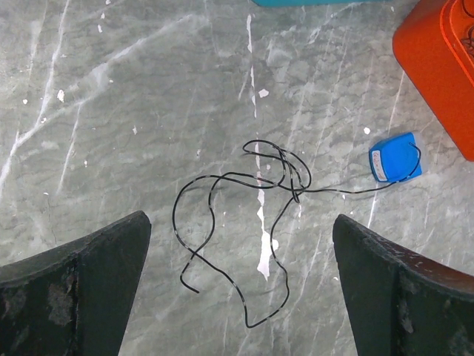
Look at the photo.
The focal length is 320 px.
Measured horizontally, which side edge of the photo is a shorter distance from the orange tray located at 435,62: left or right?
A) left
B) right
Answer:
B)
To nudge the small blue block located at 394,155 with the gripper, which way should the gripper head, right or left, from the camera's view?
A) right
B) left
Answer:
A)
